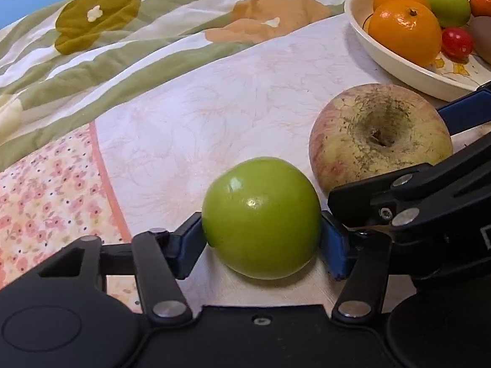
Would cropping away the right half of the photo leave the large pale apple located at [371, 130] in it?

No.

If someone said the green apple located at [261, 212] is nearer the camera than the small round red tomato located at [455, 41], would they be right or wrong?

Right.

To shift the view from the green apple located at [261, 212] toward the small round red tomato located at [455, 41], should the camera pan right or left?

Right.

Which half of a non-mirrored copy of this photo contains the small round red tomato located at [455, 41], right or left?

Right.

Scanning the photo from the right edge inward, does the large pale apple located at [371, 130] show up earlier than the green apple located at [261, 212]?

Yes.

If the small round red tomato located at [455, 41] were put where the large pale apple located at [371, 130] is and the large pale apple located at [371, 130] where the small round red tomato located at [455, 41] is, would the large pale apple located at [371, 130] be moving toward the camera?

No.

